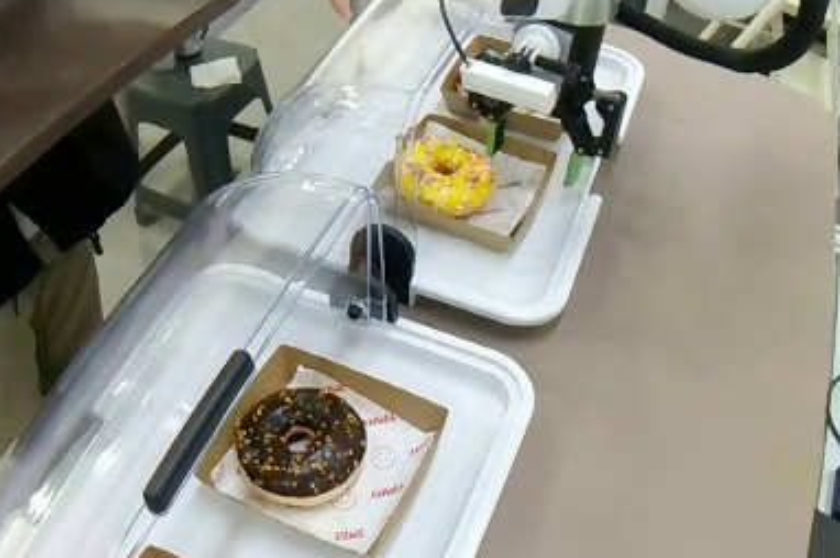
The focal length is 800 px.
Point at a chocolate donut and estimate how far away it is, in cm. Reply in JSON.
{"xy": [302, 442], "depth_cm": 56.5}
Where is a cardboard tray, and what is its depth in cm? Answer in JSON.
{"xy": [429, 416], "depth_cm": 59.2}
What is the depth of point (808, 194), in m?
0.79
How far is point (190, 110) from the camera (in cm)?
159.2
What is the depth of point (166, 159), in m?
2.03
